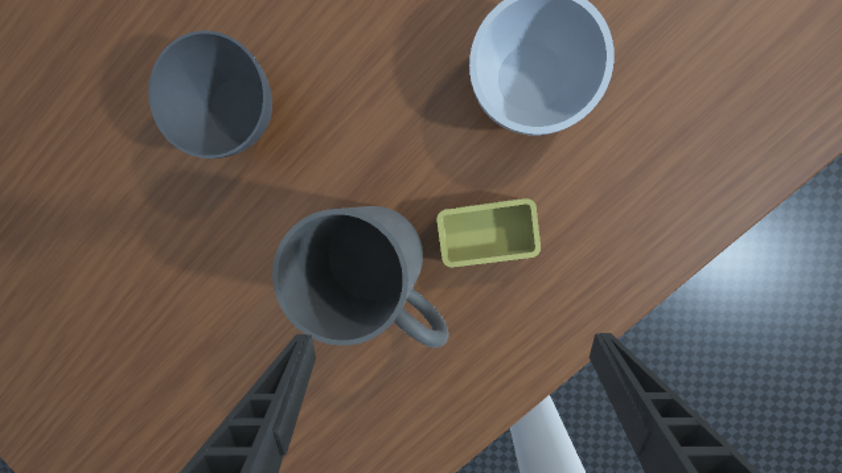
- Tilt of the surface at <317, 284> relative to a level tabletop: 90°
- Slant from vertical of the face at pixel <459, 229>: 90°
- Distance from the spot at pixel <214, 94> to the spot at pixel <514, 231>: 246 mm
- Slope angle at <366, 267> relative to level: 0°
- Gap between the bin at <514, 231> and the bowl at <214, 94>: 131 mm
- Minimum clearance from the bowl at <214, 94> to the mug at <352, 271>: 71 mm
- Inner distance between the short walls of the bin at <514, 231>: 61 mm
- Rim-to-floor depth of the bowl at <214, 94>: 40 mm
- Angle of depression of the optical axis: 83°
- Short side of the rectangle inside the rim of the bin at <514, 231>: 33 mm
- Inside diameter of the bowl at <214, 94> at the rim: 77 mm
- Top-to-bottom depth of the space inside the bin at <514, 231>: 17 mm
